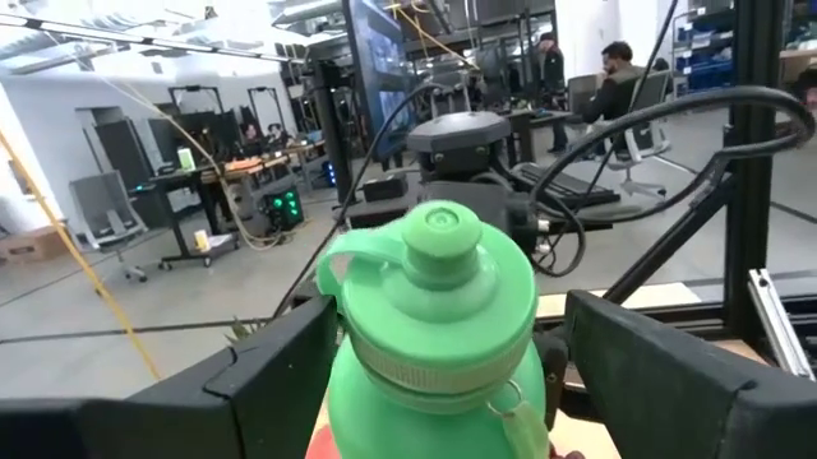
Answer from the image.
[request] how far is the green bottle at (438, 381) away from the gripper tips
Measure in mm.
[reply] 23 mm
